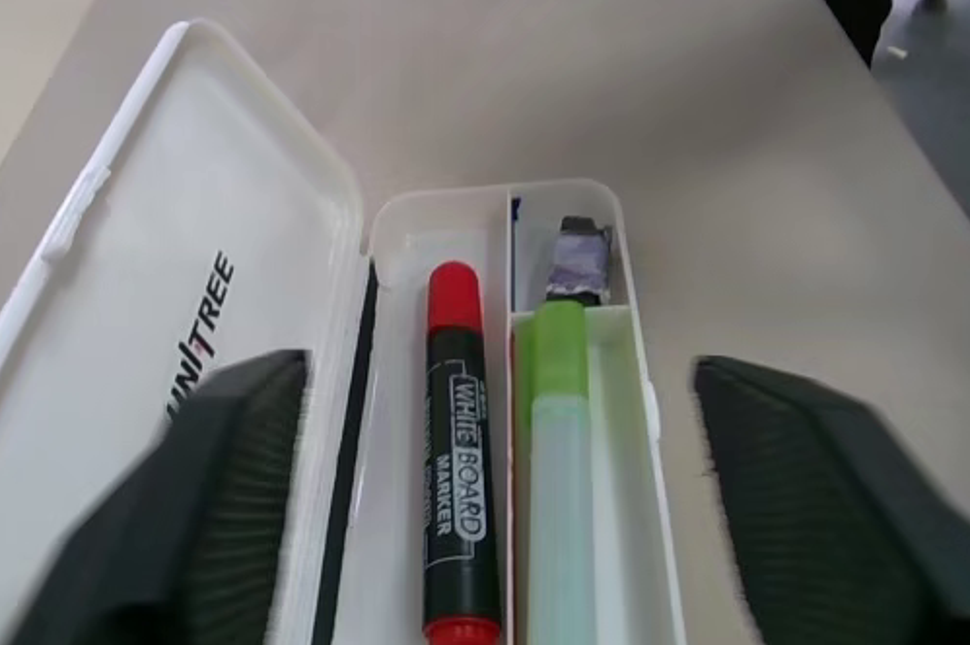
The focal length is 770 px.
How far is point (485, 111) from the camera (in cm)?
32.2
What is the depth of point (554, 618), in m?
0.164
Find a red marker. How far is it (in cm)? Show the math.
Pixel: (459, 539)
Edges: (426, 462), (490, 462)
Size in the image = 490 - 426 = 64 px
True size ~ 1.6 cm
Depth = focal length * true size / size in the image = 770 * 1.6 / 64 = 19.2 cm
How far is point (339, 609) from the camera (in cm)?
18.9
